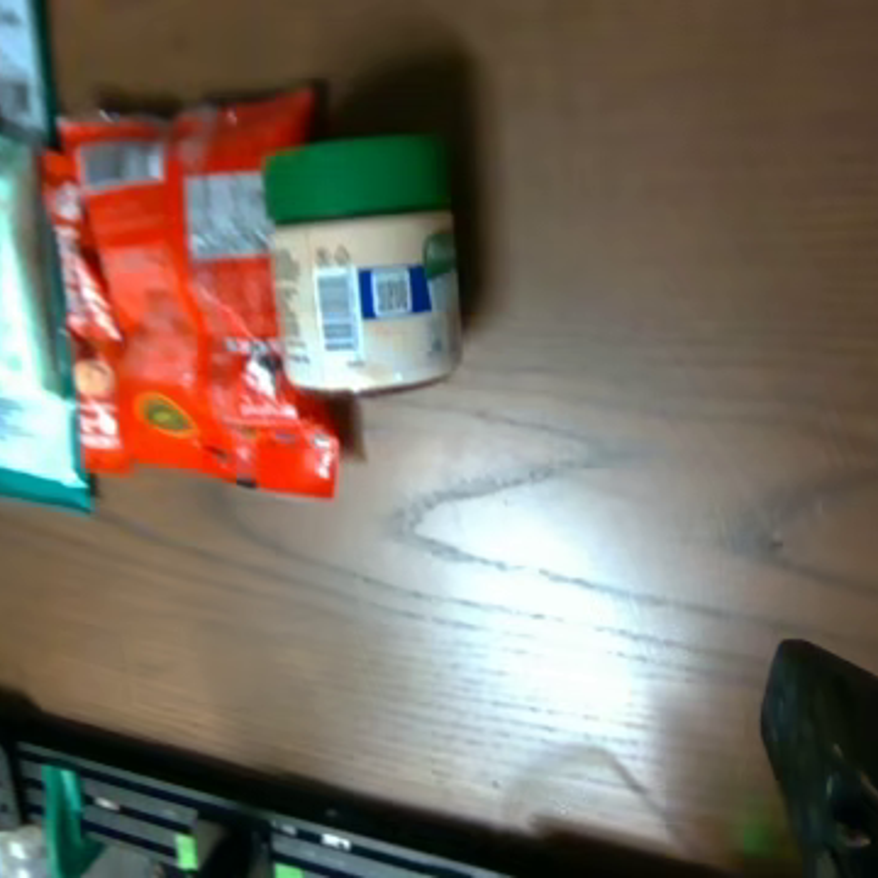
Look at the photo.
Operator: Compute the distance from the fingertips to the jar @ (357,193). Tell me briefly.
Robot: 19.5 cm in a straight line.
